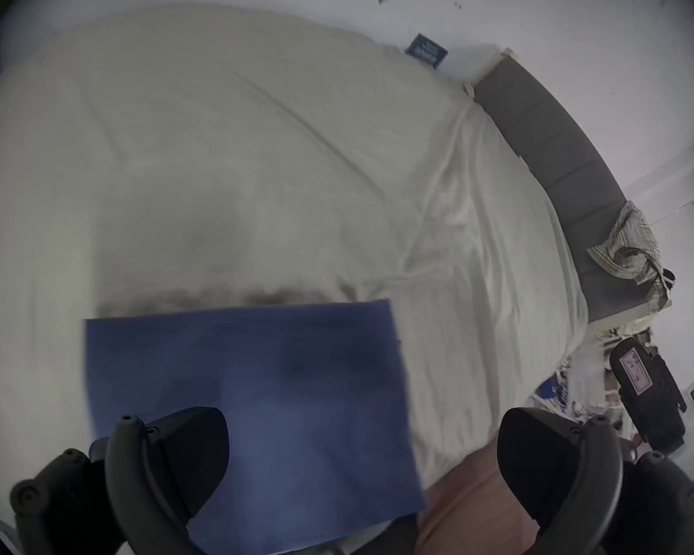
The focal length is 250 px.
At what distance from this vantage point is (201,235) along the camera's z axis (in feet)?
0.604

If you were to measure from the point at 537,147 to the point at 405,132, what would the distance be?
2.282ft

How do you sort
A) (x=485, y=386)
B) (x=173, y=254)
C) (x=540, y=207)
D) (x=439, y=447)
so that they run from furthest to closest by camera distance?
1. (x=540, y=207)
2. (x=485, y=386)
3. (x=439, y=447)
4. (x=173, y=254)

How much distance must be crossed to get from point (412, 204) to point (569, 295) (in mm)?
599

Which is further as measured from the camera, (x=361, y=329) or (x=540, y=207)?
(x=540, y=207)

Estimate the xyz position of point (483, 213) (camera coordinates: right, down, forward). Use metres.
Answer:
(0.250, -0.121, 0.403)

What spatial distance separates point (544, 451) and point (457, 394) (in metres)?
0.242

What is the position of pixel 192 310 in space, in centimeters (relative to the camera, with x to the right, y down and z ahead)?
(-11.7, 2.4, 16.4)

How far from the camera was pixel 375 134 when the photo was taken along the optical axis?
1.100 feet

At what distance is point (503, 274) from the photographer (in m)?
0.376

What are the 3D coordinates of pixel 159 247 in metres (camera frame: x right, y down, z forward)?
(-0.152, -0.026, 0.164)

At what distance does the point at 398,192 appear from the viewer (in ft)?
1.013

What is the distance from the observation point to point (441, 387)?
0.252 meters

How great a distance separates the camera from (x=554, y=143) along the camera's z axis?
59.3 cm

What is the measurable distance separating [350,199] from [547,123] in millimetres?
933

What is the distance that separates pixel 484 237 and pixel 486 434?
315 mm

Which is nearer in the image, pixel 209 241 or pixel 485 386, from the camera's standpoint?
pixel 209 241

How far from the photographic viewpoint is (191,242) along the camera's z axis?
17.8 cm

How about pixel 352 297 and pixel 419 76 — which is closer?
pixel 352 297

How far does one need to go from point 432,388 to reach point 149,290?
28.7 centimetres

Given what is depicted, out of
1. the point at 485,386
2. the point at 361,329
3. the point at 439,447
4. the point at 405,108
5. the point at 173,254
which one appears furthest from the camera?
the point at 405,108

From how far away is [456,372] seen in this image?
0.267m

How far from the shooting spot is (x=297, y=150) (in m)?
0.257
